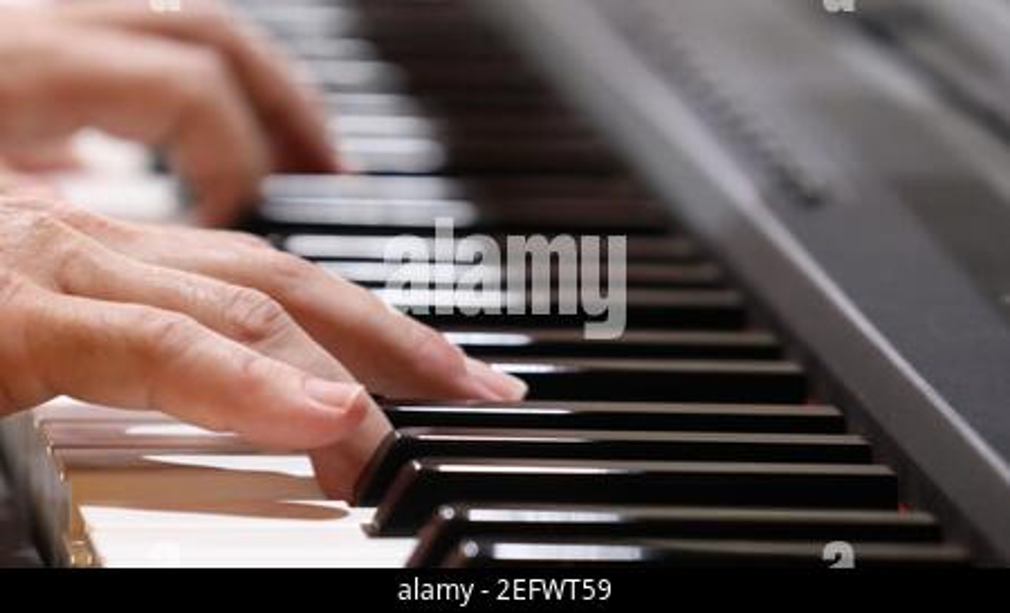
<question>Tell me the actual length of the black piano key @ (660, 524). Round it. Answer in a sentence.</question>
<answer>That's around 0.09 m.</answer>
